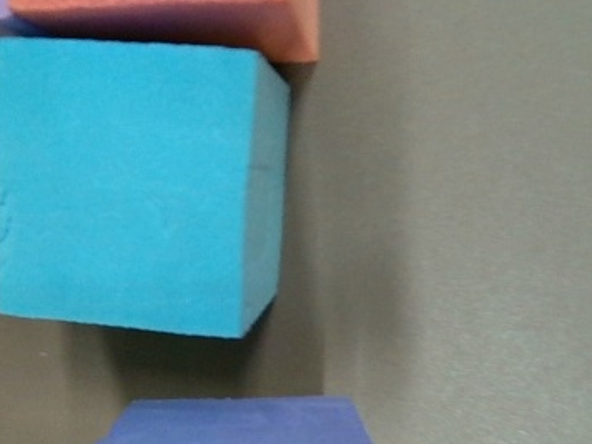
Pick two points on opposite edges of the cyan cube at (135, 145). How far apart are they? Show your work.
Physical span ≈ 5.9 cm
Endpoints: (125, 326), (141, 44)
Span in pixels = √((141 - 125)² + (326 - 44)²) = 282 px
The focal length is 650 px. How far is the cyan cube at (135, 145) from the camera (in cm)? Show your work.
Distance = focal length × physical span / span in pixels = 650 × 5.9 / 282 = 13.6 cm
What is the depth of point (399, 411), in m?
0.200
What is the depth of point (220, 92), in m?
0.131
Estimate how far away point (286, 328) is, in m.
0.200
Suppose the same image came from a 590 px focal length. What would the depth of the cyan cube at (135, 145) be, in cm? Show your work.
Distance = focal length × physical span / span in pixels = 590 × 5.9 / 282 = 12.3 cm
